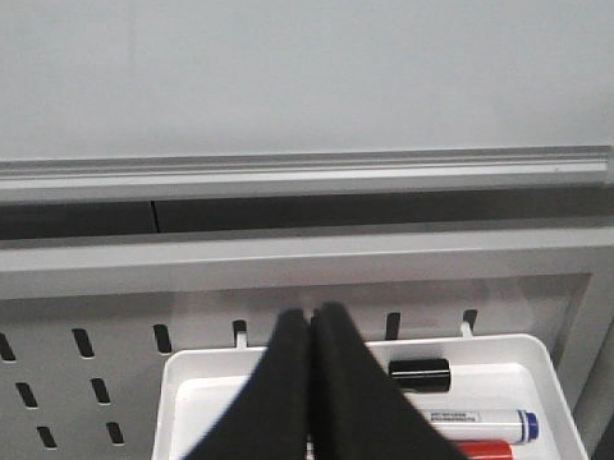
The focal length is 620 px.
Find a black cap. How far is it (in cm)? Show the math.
Position in the image: (420, 375)
Endpoints: (419, 359), (419, 391)
Span in pixels = 391 - 359 = 32 px
Real span: about 1.7 cm
Distance = focal length * real span / span in pixels = 620 * 1.7 / 32 = 32.9 cm
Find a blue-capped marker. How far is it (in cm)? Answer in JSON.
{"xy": [477, 418], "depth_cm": 32.9}
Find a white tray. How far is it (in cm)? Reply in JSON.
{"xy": [546, 367], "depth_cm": 33.9}
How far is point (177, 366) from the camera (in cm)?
32.1
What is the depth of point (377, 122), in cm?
25.3
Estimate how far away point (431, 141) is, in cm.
26.1
